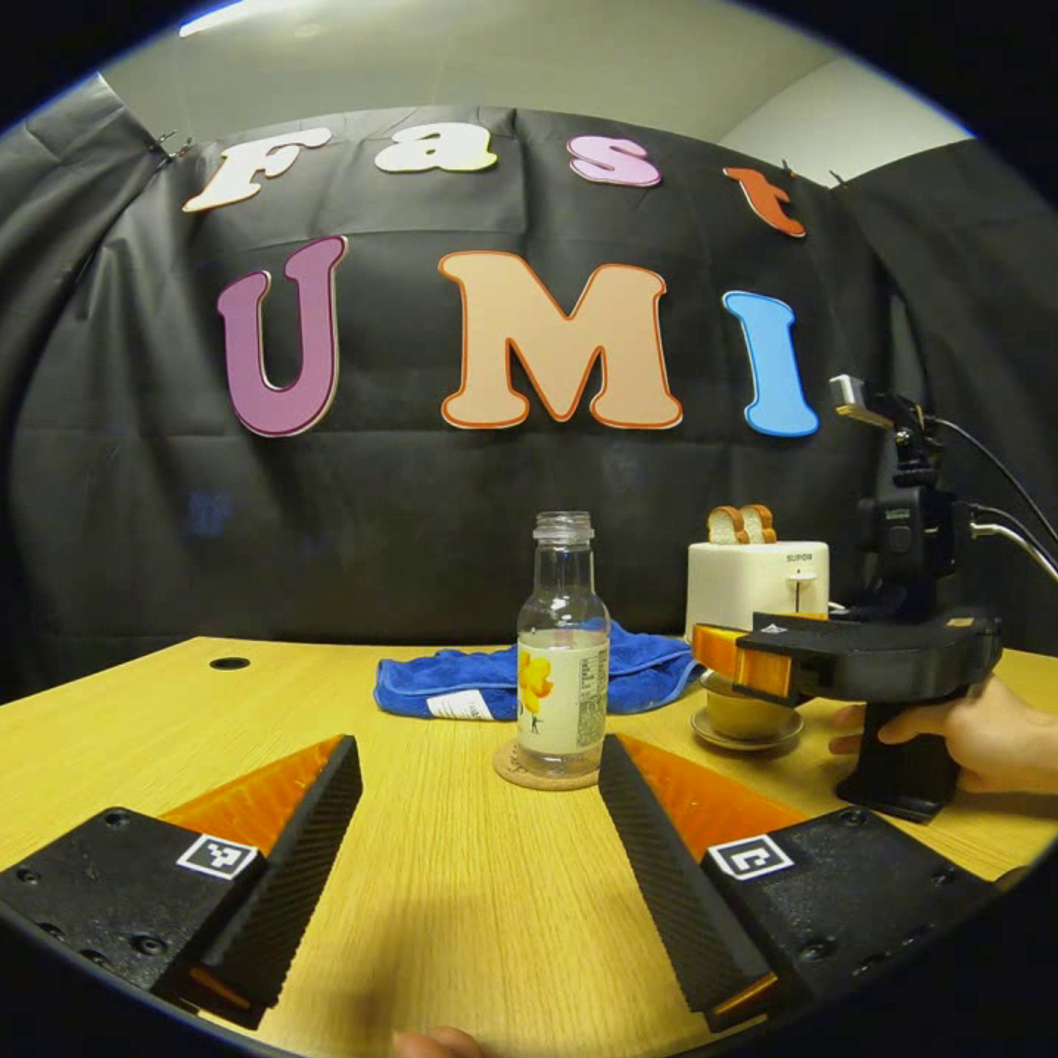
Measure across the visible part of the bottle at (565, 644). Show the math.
Real size ≈ 5.6 cm
Edge pixels: (517, 644), (609, 644)
Size in pixels = 609 − 517 = 92 px
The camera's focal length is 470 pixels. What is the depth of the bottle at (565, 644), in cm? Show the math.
Depth = focal length × real size / size in pixels = 470 × 5.6 / 92 = 28.6 cm
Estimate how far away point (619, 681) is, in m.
0.412
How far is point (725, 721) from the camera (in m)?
0.284
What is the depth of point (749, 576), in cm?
43.8
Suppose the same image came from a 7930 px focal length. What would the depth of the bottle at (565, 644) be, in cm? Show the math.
Depth = focal length × real size / size in pixels = 7930 × 5.6 / 92 = 482.7 cm
